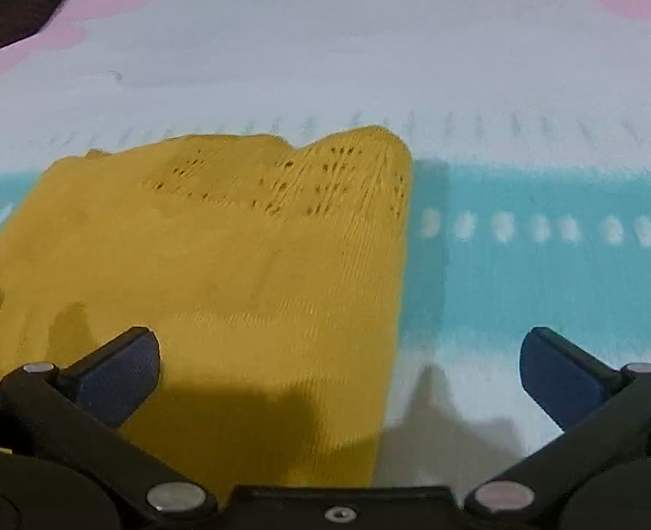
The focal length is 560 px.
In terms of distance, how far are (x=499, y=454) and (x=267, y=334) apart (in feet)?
0.284

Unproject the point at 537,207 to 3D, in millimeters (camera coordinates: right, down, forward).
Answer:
(93, -24, 233)

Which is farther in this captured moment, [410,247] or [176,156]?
[176,156]

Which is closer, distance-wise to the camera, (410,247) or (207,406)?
(207,406)

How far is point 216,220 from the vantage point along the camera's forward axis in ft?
0.739

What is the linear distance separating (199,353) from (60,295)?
0.077 m

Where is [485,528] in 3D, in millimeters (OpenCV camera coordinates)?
(17, 30, 55)

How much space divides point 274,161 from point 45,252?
115 mm

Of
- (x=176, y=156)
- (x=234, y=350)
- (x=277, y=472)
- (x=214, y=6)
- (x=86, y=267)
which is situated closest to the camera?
(x=277, y=472)

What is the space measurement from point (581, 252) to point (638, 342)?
47 millimetres

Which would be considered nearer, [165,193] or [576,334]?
[576,334]

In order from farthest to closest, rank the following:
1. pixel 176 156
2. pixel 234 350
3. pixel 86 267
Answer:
1. pixel 176 156
2. pixel 86 267
3. pixel 234 350

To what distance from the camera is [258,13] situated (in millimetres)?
418

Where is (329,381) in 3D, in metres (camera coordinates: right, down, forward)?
(0.001, 0.036, 0.172)

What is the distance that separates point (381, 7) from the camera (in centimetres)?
38.4

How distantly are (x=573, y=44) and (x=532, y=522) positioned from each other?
334 mm

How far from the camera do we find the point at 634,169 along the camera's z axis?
23.5 cm

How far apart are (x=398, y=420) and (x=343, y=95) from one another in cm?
20.1

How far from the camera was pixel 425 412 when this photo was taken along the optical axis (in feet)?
0.608

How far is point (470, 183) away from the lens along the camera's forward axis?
0.822 feet

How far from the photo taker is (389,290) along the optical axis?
0.198 m

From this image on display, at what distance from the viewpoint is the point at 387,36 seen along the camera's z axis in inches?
13.92

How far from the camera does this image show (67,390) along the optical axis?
0.298ft
